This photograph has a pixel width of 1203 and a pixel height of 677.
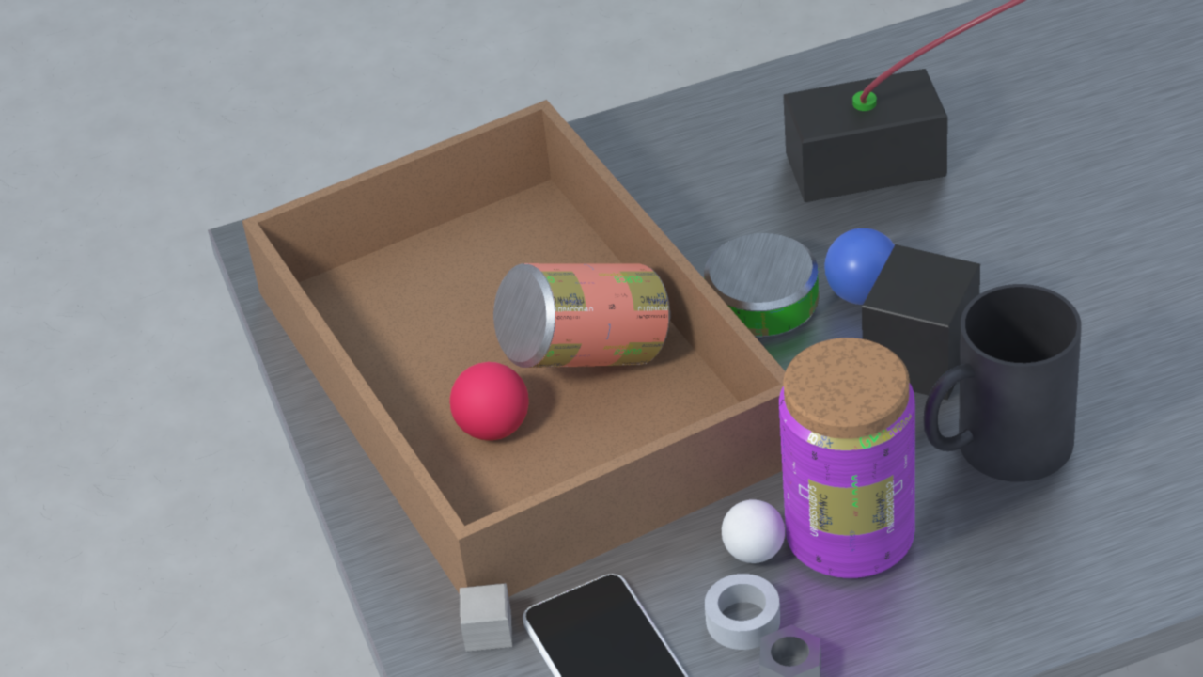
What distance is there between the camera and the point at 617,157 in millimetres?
2023

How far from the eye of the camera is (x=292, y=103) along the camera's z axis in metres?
3.120

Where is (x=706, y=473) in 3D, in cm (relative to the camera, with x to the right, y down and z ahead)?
(7.2, 9.3, 171.9)

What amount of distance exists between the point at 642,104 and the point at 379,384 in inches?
14.62

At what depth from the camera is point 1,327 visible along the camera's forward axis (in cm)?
286.5

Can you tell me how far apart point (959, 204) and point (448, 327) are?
1.342 feet

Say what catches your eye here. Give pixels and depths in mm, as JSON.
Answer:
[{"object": "mug", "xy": [1010, 398], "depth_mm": 1677}, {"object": "can", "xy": [765, 281], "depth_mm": 1850}]

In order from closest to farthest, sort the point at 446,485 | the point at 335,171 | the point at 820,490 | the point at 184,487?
the point at 820,490, the point at 446,485, the point at 184,487, the point at 335,171

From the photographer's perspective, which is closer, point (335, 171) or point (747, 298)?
point (747, 298)

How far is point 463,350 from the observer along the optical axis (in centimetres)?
187.1

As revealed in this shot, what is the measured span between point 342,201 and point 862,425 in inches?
20.44

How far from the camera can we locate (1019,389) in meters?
1.670

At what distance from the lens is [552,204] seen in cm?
198.3

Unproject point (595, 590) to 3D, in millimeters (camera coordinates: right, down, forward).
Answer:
(-4, 170, 1683)

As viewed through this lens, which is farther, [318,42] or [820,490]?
[318,42]

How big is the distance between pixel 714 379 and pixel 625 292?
9.9 centimetres

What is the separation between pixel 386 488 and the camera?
1779 millimetres

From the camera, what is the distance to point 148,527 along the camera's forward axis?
2619 millimetres
